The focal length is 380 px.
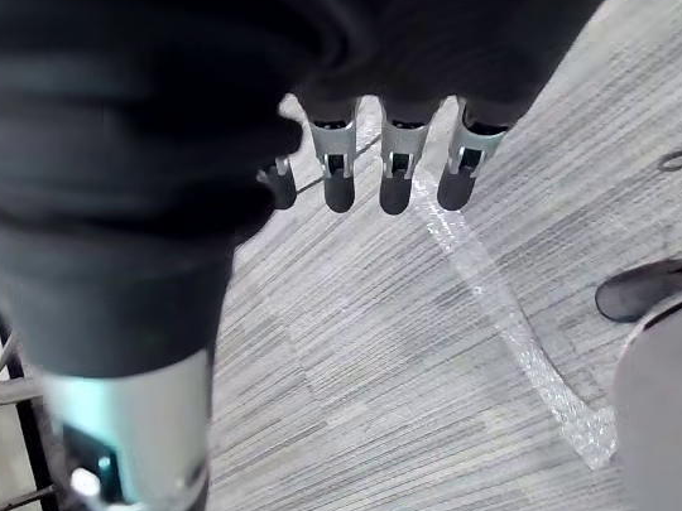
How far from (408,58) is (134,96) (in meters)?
0.051

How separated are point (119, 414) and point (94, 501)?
0.83 inches

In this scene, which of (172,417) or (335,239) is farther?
(335,239)

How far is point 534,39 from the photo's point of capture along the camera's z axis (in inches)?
2.91

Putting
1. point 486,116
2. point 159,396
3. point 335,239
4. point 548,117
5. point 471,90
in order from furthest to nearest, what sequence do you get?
1. point 335,239
2. point 548,117
3. point 486,116
4. point 471,90
5. point 159,396

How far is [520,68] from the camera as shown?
0.265ft

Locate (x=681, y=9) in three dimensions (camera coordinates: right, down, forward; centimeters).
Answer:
(43.8, -31.6, 50.1)

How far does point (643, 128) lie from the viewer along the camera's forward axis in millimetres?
513

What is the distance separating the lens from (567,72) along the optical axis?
0.563 metres

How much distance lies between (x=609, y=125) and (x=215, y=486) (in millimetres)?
1093

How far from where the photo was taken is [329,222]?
759mm

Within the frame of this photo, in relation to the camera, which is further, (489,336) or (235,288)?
(235,288)

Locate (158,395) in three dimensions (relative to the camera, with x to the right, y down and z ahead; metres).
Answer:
(-0.032, 0.025, 0.065)

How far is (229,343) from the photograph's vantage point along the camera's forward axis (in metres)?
0.910

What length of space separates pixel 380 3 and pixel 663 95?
0.627 m

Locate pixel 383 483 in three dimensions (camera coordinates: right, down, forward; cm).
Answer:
(7.8, 41.9, 67.8)

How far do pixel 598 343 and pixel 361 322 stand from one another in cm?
36.7

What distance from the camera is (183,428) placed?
0.071 m

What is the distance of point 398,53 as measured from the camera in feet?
0.242

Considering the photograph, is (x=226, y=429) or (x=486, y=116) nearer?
(x=486, y=116)

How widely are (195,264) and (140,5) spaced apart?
0.107 ft

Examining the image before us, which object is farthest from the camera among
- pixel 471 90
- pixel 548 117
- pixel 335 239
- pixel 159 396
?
pixel 335 239

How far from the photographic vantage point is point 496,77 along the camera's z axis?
0.083m
